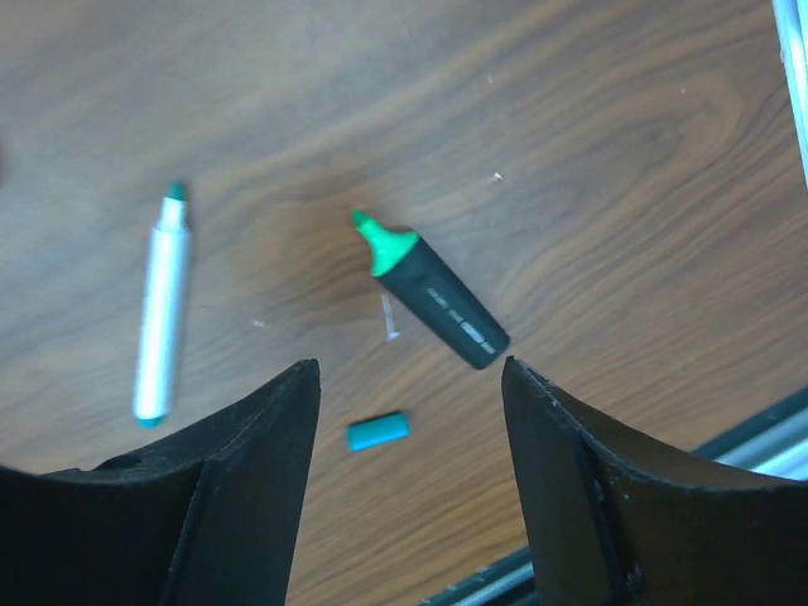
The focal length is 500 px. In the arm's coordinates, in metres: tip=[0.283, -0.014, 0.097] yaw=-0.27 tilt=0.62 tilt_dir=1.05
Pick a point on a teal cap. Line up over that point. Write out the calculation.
Teal cap: pixel (379, 431)
Going straight down, the gripper lands at: (378, 296)
Offset right in the image ~ -0.001 m
Offset up in the image ~ -0.069 m
Image right, in the arm's axes = (cos(yaw), sin(yaw)) = (cos(-0.27), sin(-0.27)) = (0.964, -0.267)
Image up, in the arm's axes = (-sin(yaw), cos(yaw)) = (0.267, 0.964)
Move = offset right * image right + offset up * image up = -0.001 * (0.964, -0.267) + (-0.069) * (0.267, 0.964) = (-0.019, -0.066) m
New position = tip + move = (0.283, -0.014) + (-0.019, -0.066) = (0.264, -0.080) m
Distance to move = sqrt((-0.019)**2 + (-0.066)**2) = 0.069 m
Lined up before moving (within 0.02 m)? 0.069 >= 0.02, so no
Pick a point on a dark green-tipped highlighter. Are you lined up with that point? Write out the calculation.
Dark green-tipped highlighter: pixel (436, 293)
Going straight down, the gripper lands at: (378, 296)
Offset right in the image ~ 0.025 m
Offset up in the image ~ 0.004 m
Image right, in the arm's axes = (cos(yaw), sin(yaw)) = (cos(-0.27), sin(-0.27)) = (0.964, -0.267)
Image up, in the arm's axes = (-sin(yaw), cos(yaw)) = (0.267, 0.964)
Move = offset right * image right + offset up * image up = 0.025 * (0.964, -0.267) + 0.004 * (0.267, 0.964) = (0.025, -0.003) m
New position = tip + move = (0.283, -0.014) + (0.025, -0.003) = (0.308, -0.017) m
Distance to move = sqrt(0.025**2 + (-0.003)**2) = 0.025 m
Lined up (within 0.02 m)? 0.025 >= 0.02, so no
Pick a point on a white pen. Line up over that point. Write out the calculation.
White pen: pixel (160, 307)
Going straight down, the gripper lands at: (378, 296)
Offset right in the image ~ -0.095 m
Offset up in the image ~ 0.001 m
Image right, in the arm's axes = (cos(yaw), sin(yaw)) = (cos(-0.27), sin(-0.27)) = (0.964, -0.267)
Image up, in the arm's axes = (-sin(yaw), cos(yaw)) = (0.267, 0.964)
Move = offset right * image right + offset up * image up = -0.095 * (0.964, -0.267) + 0.001 * (0.267, 0.964) = (-0.091, 0.026) m
New position = tip + move = (0.283, -0.014) + (-0.091, 0.026) = (0.192, 0.012) m
Distance to move = sqrt((-0.091)**2 + 0.026**2) = 0.095 m
Lined up before moving (within 0.02 m)? 0.095 >= 0.02, so no
